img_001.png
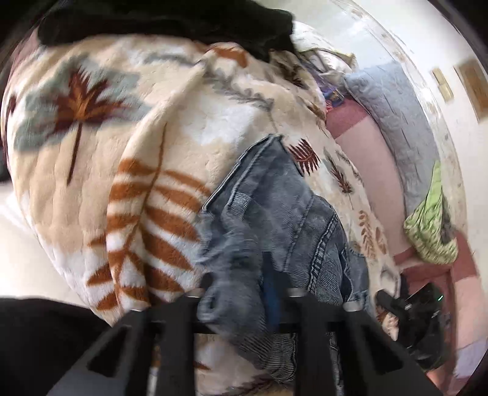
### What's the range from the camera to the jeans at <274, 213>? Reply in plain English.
I'd say 13.9 centimeters.

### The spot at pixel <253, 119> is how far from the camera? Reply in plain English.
19.8 centimeters or so.

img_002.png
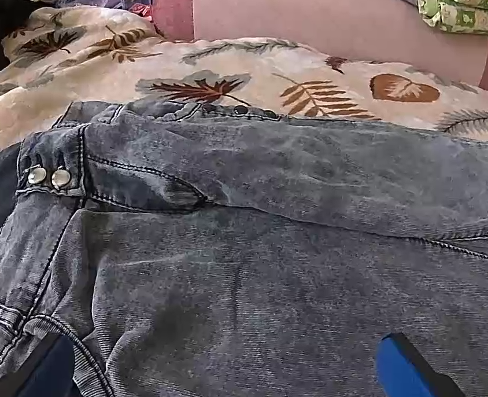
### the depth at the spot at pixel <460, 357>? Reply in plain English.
Roughly 18.0 centimeters.

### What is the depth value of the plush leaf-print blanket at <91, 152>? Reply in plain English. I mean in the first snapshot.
8.7 centimeters, roughly.

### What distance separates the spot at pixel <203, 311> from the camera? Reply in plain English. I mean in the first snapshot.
I'd say 7.0 centimeters.

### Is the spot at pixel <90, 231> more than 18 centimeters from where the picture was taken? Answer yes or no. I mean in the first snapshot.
No.

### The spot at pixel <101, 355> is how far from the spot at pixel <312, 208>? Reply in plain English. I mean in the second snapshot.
It's about 17.0 centimeters.

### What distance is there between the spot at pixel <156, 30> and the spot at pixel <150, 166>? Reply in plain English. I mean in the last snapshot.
My estimate is 51.7 centimeters.

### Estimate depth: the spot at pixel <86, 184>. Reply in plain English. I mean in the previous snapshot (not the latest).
Depth: 8.3 centimeters.

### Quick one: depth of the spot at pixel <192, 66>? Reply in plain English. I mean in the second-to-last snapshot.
It's 17.0 centimeters away.

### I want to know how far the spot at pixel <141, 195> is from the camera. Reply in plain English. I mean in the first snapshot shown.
Depth: 9.9 centimeters.

